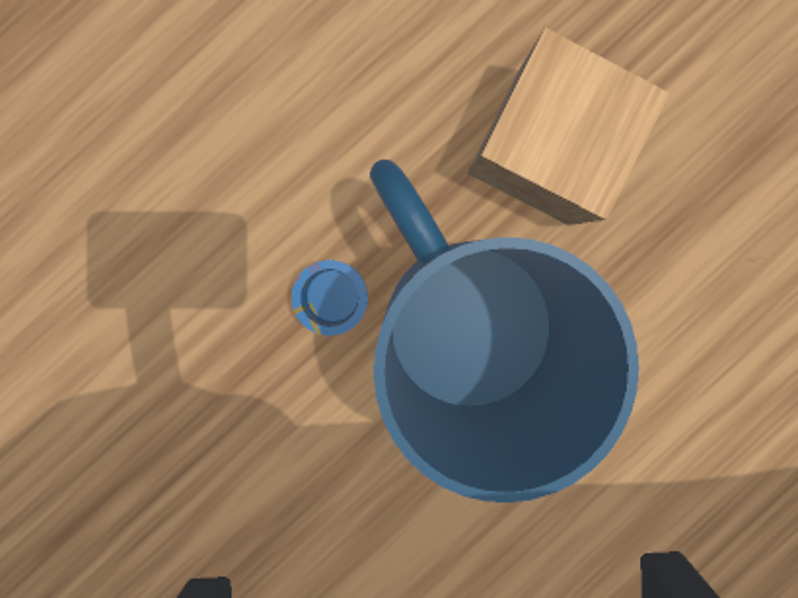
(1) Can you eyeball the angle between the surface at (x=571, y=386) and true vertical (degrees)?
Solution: 0 degrees.
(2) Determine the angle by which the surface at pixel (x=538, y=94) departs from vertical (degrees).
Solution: 90 degrees.
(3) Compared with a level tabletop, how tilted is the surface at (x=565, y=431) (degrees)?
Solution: 90 degrees.
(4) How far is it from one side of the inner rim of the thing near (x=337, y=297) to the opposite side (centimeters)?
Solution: 2.4 centimetres.
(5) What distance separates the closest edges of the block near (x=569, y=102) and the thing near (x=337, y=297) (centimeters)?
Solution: 6.2 centimetres.
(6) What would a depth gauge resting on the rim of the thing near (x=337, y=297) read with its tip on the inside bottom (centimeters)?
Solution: 1.1 centimetres.
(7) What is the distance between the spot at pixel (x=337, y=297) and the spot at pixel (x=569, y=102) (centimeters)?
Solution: 12.1 centimetres.
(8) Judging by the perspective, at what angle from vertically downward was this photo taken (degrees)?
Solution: 5 degrees.
